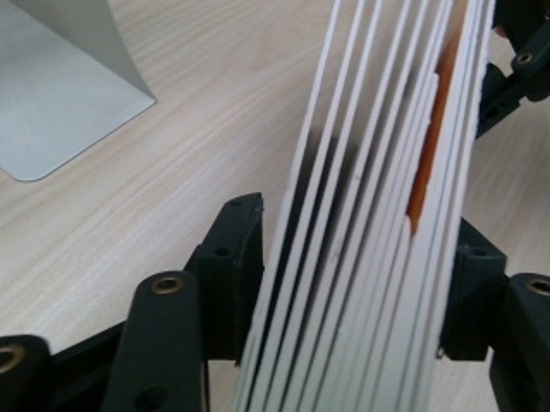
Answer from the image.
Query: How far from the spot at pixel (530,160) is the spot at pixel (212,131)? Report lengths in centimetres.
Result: Best guess: 21.7 cm.
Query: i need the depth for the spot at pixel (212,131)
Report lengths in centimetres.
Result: Somewhere near 22.5 cm.
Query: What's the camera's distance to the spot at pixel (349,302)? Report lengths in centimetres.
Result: 6.7 cm, roughly.
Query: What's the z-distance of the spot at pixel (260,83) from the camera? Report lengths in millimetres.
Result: The depth is 254 mm.
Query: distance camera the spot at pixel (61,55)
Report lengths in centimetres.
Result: It's about 24.2 cm away.
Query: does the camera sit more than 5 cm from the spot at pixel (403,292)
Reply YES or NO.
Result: YES
